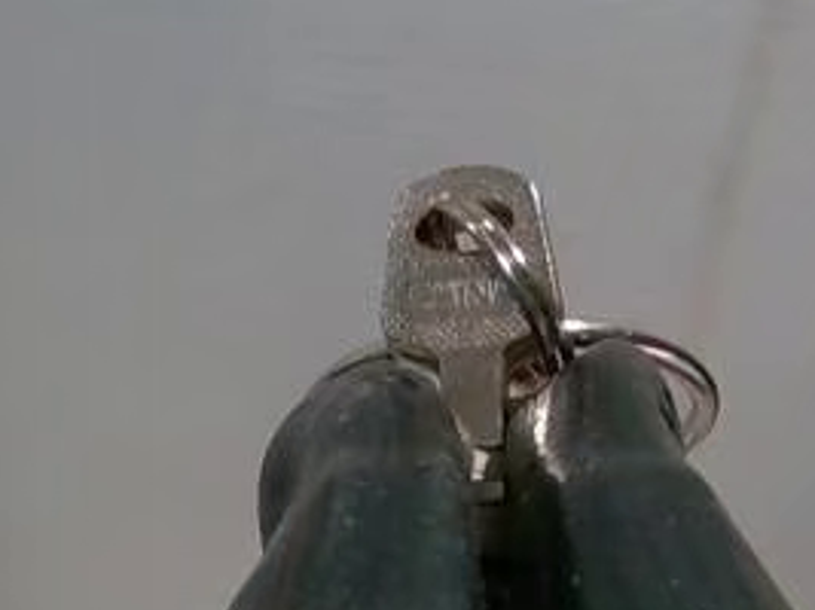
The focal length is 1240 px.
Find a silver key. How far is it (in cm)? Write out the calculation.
Pixel: (471, 300)
Opposite edges: (381, 317), (561, 302)
Apparent size = √((561 - 381)² + (317 - 302)²) = 181 px
True size ≈ 1.4 cm
Depth = focal length × true size / apparent size = 1240 × 1.4 / 181 = 9.6 cm
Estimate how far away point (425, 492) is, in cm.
7.4
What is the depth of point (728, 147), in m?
0.56
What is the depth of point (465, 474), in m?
0.08
